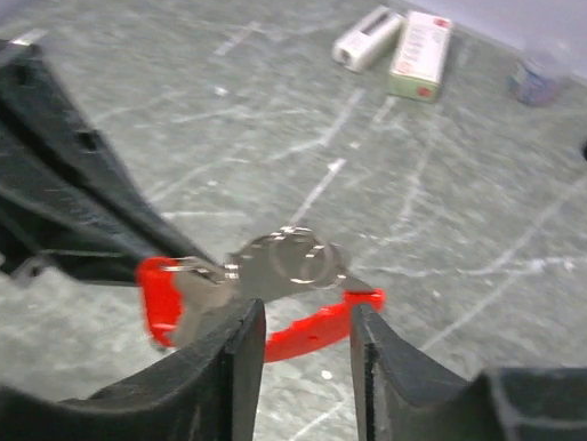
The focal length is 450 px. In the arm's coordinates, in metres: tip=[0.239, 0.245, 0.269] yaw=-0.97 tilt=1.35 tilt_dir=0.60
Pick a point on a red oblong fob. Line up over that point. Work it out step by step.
Red oblong fob: at (162, 298)
Where the gripper would land: (322, 412)
Error right in the picture ≈ -0.070 m
Error up in the picture ≈ 0.020 m
Picture right, in the arm's axes = (cos(yaw), sin(yaw)) = (cos(-0.97), sin(-0.97)) = (0.565, -0.825)
Picture up, in the arm's axes = (-sin(yaw), cos(yaw)) = (0.825, 0.565)
Move = error right × picture right + error up × picture up = -0.070 × (0.565, -0.825) + 0.020 × (0.825, 0.565) = (-0.023, 0.069) m
Target = tip + move = (0.239, 0.245) + (-0.023, 0.069) = (0.216, 0.314) m
Length of the move = √((-0.023)² + 0.069²) = 0.073 m
Lined up before moving (within 0.02 m)? 0.073 ≥ 0.02, so no
